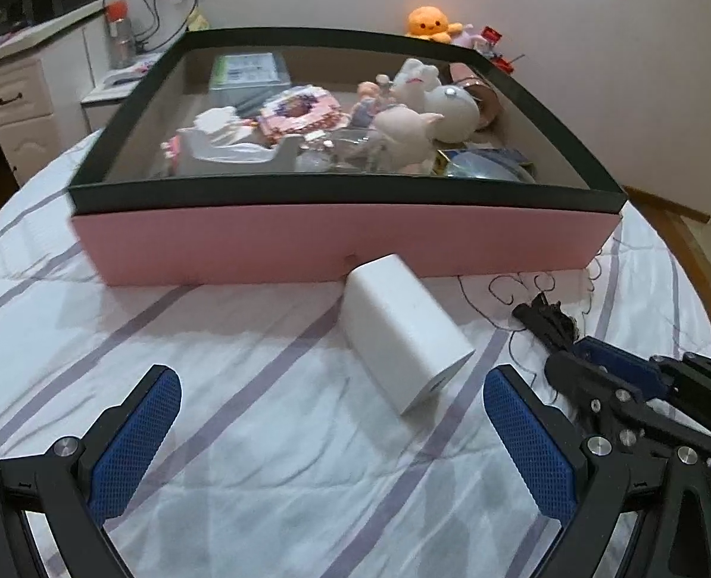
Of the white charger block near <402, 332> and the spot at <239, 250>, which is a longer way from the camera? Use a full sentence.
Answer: Comparing the spot at <239, 250> and the white charger block near <402, 332>, the more distant object is the spot at <239, 250>.
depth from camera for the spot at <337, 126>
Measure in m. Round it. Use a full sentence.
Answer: Measured from the camera, the spot at <337, 126> is 0.21 metres away.
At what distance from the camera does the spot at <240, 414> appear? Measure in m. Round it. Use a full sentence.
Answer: The spot at <240, 414> lies at roughly 0.13 metres from the camera.
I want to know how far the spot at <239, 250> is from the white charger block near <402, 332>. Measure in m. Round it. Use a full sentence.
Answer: The Euclidean distance from the spot at <239, 250> to the white charger block near <402, 332> measures 0.07 metres.
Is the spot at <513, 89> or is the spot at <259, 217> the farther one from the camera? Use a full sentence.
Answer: Of the two, the spot at <513, 89> and the spot at <259, 217>, the farther is the spot at <513, 89>.
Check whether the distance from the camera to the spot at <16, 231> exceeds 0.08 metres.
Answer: yep
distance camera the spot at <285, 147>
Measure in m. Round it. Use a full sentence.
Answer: The spot at <285, 147> is at a depth of 0.14 metres.
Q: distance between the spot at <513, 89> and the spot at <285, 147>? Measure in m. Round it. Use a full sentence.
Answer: The estimated distance from the spot at <285, 147> to the spot at <513, 89> is 0.22 metres.
